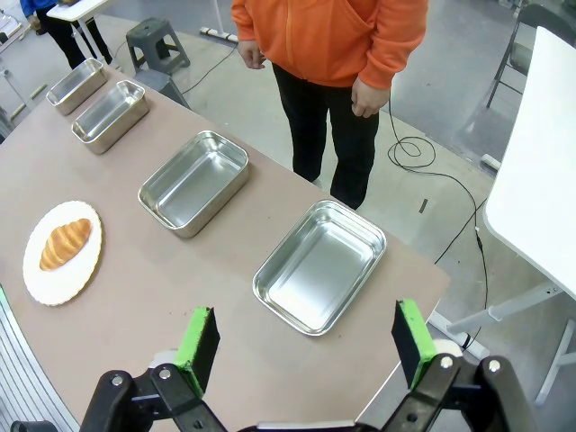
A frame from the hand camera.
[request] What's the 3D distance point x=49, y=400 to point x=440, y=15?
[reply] 137.4 inches.
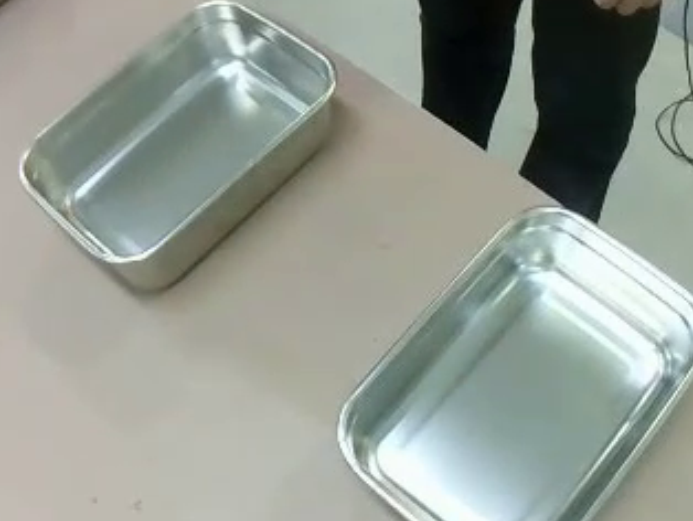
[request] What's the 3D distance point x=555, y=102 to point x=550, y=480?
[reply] 28.7 inches.
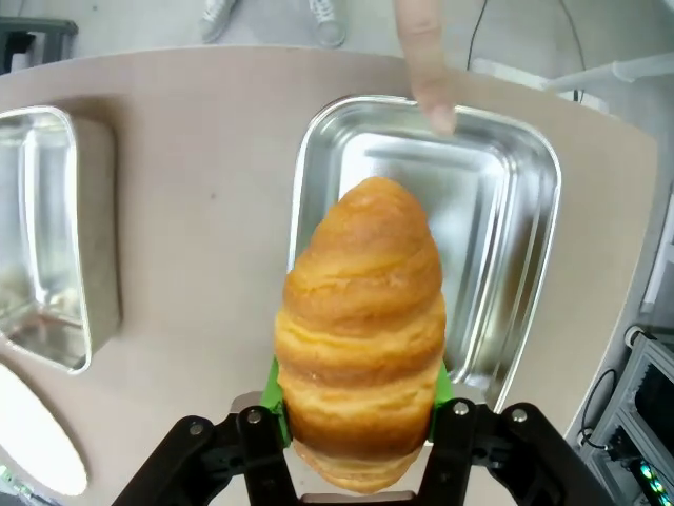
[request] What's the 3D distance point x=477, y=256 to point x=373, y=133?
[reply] 4.0 inches.
